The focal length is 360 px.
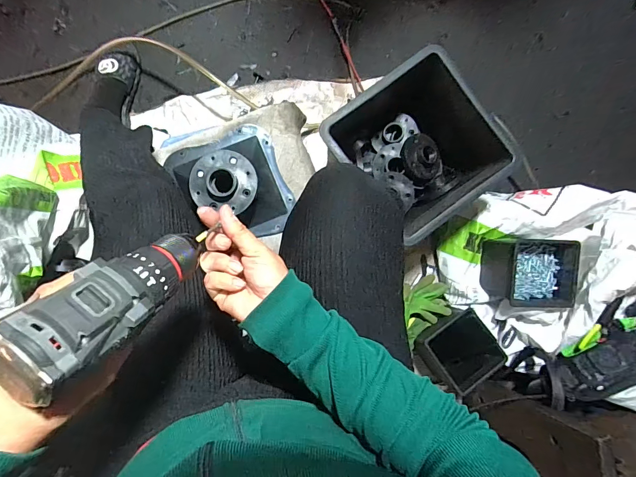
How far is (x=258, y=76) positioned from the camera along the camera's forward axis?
856 millimetres

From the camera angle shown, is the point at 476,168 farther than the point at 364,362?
Yes

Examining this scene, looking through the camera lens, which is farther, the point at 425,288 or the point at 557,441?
the point at 425,288

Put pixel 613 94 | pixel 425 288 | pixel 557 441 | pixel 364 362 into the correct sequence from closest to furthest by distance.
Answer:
1. pixel 364 362
2. pixel 557 441
3. pixel 425 288
4. pixel 613 94

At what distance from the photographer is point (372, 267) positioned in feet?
1.488

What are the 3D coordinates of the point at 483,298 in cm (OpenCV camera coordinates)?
(35.5, 13.1, 81.3)

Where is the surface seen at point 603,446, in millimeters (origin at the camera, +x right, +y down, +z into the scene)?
(423, 311, 573)

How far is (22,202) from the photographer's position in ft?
1.562

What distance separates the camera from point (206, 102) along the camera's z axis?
0.811m

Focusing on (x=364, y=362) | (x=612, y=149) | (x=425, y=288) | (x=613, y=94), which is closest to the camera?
(x=364, y=362)

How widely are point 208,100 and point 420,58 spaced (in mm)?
458

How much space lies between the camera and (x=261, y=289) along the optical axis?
1.126ft

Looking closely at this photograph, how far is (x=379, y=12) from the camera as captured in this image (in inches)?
36.35

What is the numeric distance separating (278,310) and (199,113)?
0.640m

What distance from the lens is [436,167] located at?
78.7cm

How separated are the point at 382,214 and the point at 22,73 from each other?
88.6cm

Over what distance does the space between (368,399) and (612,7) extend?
1250 millimetres

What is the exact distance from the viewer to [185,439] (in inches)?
13.72

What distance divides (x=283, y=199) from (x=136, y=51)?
1.784 feet

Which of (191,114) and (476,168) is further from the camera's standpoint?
(191,114)

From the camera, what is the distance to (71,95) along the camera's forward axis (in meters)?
0.810

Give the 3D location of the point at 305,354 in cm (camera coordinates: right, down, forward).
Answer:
(-1.3, 10.9, 33.9)

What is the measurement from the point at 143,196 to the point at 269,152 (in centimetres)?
21.4
